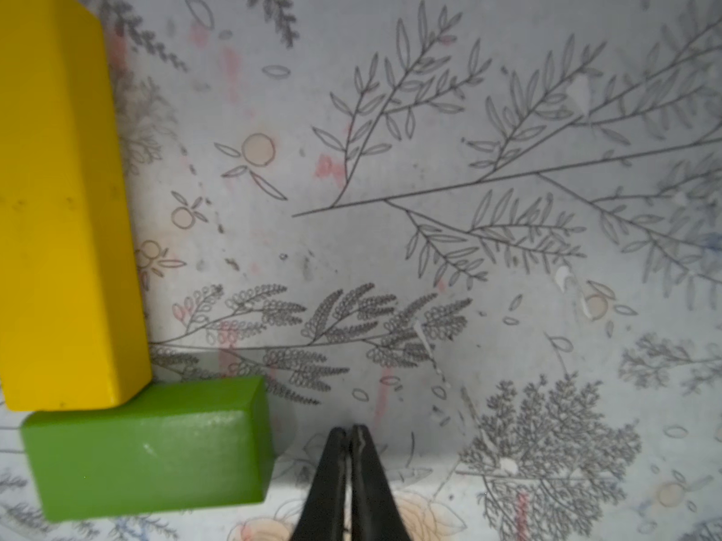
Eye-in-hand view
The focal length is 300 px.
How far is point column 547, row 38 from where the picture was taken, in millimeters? 81mm
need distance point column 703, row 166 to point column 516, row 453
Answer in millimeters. 96mm
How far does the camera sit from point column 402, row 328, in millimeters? 92mm
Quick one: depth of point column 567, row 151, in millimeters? 87mm
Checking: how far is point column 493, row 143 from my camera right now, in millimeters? 85mm
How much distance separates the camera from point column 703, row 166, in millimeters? 90mm
